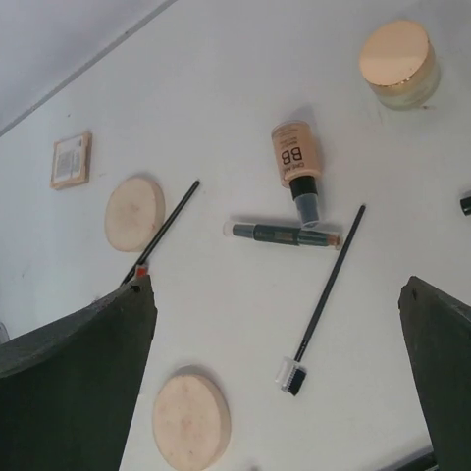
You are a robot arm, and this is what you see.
The straight-line distance between the gripper tips and the thin black brush @ (291, 373) is 24.2 cm.
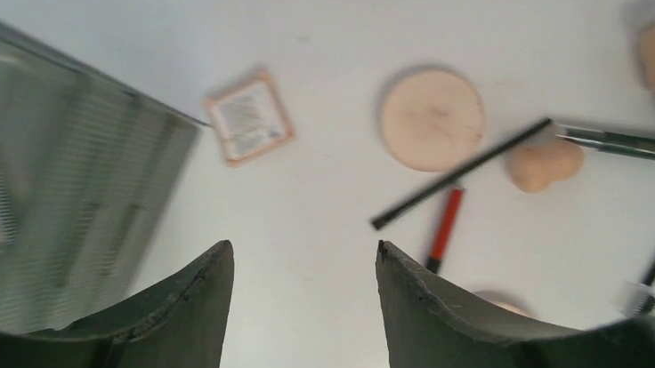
The straight-line distance between the gripper tips and the thin dark handle @ (443, 182) is 22.6 cm.
